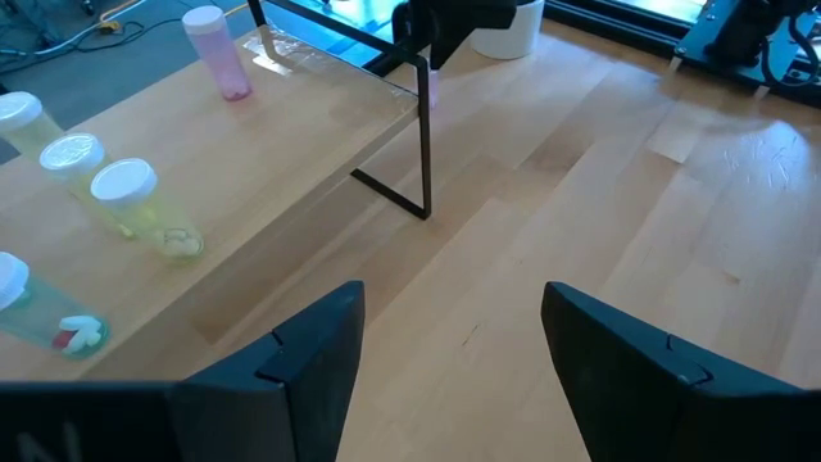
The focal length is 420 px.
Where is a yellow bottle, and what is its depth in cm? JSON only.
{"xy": [30, 130], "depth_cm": 23.7}
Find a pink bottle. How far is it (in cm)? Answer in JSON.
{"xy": [203, 19], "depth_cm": 28.1}
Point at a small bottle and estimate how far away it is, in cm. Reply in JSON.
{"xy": [123, 185], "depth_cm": 19.3}
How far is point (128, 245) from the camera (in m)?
0.247
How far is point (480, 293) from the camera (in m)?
0.382
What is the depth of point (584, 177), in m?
0.459
